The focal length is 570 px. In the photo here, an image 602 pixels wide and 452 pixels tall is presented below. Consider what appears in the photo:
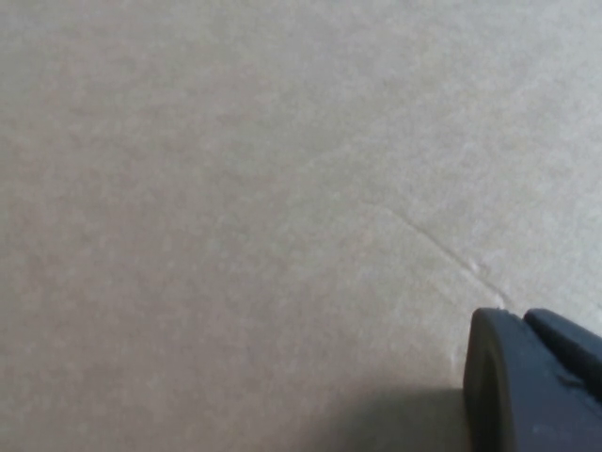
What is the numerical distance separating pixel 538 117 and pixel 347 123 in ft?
0.219

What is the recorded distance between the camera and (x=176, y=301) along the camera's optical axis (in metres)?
0.146

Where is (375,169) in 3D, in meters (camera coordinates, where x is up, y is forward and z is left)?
(0.020, 0.176, -0.025)

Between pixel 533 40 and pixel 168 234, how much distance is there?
0.163 metres

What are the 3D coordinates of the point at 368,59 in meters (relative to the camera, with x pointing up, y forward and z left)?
(0.063, 0.209, -0.027)

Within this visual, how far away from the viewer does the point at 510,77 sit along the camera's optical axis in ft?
0.684

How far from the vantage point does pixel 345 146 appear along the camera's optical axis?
182 mm

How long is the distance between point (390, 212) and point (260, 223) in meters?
0.039

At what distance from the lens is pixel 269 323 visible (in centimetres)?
14.3

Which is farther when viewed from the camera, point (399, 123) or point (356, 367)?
point (399, 123)

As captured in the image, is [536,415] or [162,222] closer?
[536,415]

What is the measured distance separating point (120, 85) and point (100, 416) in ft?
0.364

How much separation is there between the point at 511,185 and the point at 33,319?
140 mm

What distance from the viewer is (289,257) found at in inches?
6.11

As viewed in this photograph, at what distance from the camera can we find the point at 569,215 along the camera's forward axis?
17.1cm

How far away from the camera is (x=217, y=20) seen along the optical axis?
21.7cm

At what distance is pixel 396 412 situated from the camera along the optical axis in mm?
132

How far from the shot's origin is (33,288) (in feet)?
0.479

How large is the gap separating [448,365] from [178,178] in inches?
3.61

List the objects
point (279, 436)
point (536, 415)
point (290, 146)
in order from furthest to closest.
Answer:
point (290, 146)
point (279, 436)
point (536, 415)

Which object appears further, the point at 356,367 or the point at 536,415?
the point at 356,367

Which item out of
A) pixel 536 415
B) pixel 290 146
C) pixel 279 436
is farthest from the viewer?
pixel 290 146

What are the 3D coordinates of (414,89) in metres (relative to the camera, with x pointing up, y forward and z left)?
(0.050, 0.200, -0.042)
